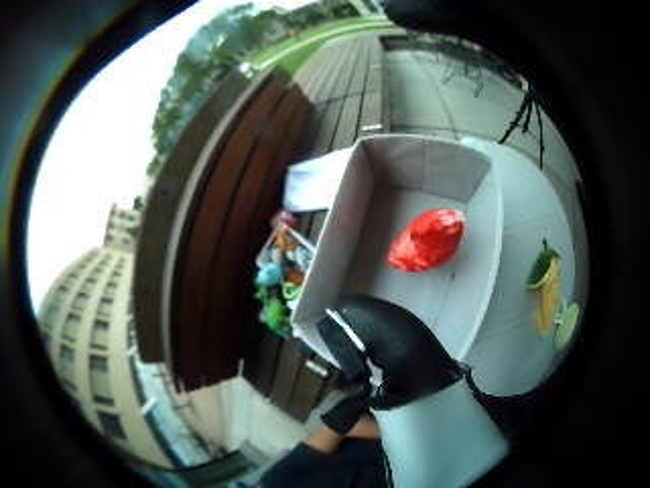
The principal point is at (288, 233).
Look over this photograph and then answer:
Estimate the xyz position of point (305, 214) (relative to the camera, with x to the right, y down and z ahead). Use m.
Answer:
(0.103, -0.116, 0.942)

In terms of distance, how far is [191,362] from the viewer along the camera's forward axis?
0.744m

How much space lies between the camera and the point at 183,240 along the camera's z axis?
29.23 inches

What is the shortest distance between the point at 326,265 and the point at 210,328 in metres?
0.993

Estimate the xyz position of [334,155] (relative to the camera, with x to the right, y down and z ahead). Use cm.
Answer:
(26.9, -46.4, 85.5)

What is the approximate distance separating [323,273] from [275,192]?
868mm

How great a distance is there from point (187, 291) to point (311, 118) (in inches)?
59.61

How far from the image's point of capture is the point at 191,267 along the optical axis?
0.782 meters

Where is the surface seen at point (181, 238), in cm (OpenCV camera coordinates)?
(-56.9, 2.8, 73.7)

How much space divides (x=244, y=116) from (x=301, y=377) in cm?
154.6

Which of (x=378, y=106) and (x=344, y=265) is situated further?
(x=378, y=106)

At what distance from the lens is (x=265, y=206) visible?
1.034 m

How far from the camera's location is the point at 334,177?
827 millimetres

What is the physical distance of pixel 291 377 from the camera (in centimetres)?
68.0

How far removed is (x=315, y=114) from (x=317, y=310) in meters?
1.383

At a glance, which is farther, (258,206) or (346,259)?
(258,206)

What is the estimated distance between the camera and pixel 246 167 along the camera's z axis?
0.902 m

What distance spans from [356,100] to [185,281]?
5.430 ft

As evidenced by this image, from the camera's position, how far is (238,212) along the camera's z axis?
0.927 meters

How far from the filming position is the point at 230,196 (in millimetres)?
875
